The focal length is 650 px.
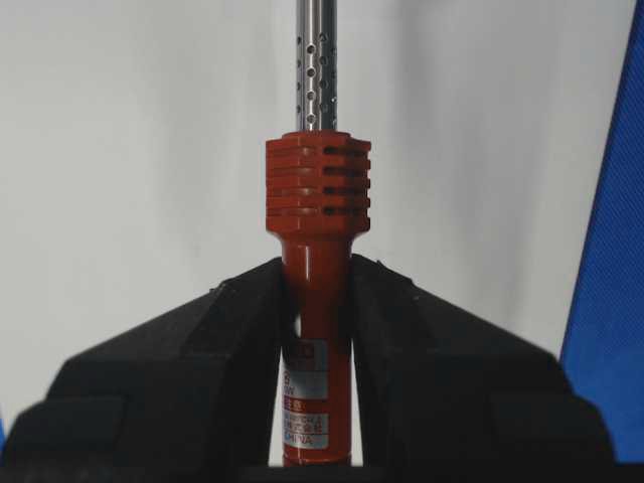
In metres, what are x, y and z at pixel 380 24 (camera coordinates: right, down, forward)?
(0.020, -0.073, 0.210)

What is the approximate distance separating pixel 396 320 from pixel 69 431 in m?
0.051

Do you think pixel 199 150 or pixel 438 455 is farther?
pixel 199 150

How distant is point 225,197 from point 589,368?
0.577 feet

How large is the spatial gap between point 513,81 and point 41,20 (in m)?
0.153

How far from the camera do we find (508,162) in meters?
0.235

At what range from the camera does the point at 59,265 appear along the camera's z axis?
0.234 m

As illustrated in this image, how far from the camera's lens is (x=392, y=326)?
99 mm

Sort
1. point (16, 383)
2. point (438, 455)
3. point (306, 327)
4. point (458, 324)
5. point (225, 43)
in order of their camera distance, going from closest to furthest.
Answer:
point (438, 455) → point (458, 324) → point (306, 327) → point (225, 43) → point (16, 383)

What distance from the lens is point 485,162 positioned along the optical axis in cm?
23.5

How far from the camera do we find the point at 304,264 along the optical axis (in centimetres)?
14.8

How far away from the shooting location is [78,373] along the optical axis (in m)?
0.078

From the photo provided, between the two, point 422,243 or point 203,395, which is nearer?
point 203,395

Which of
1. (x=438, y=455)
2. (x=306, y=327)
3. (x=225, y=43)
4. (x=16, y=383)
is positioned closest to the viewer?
(x=438, y=455)

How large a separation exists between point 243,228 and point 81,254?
5.8 centimetres

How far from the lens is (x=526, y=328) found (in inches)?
10.52

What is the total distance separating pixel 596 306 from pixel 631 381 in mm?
47

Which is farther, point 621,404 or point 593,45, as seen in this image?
point 621,404

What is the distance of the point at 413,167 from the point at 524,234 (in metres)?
0.053

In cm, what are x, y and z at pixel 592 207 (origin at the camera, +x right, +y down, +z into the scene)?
(10.5, -1.7, 25.1)

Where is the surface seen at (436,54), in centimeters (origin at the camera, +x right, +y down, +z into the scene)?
(3.9, -6.5, 21.6)

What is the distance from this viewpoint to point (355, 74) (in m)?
0.216

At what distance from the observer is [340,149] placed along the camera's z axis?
0.477 ft
